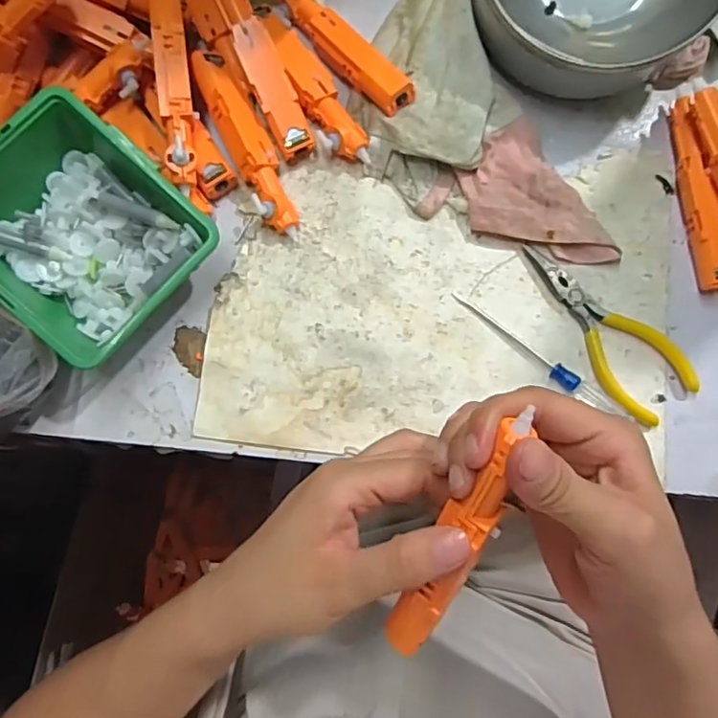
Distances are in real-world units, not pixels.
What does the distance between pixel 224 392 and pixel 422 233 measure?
6.23 inches

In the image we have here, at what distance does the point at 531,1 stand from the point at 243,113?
18.6cm

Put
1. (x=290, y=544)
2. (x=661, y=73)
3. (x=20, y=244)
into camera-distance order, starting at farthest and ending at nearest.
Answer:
1. (x=661, y=73)
2. (x=20, y=244)
3. (x=290, y=544)

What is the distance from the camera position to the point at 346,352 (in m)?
0.357

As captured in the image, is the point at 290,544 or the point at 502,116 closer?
the point at 290,544

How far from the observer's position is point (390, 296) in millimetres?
363

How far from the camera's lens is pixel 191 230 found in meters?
0.338

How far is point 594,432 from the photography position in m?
0.224

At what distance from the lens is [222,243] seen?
0.371m

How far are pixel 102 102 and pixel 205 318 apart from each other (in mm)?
146

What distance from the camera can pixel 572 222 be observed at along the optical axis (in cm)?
35.5

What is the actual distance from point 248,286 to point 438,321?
0.395ft

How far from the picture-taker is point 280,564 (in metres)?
0.241

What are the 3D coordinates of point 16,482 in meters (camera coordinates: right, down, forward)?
(-0.514, 0.185, 0.877)

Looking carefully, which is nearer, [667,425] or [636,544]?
[636,544]

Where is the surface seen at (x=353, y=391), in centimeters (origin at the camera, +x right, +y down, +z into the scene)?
(-0.3, 1.9, 35.3)

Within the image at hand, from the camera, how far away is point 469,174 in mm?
366

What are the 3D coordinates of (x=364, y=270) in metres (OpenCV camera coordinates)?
(0.003, -0.055, 0.366)

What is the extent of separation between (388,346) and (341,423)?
0.181ft

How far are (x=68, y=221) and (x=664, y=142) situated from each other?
373 millimetres

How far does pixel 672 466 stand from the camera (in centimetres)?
33.9

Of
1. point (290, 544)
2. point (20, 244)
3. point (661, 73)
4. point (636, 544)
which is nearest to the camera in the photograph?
point (636, 544)

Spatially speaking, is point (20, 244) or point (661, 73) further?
point (661, 73)
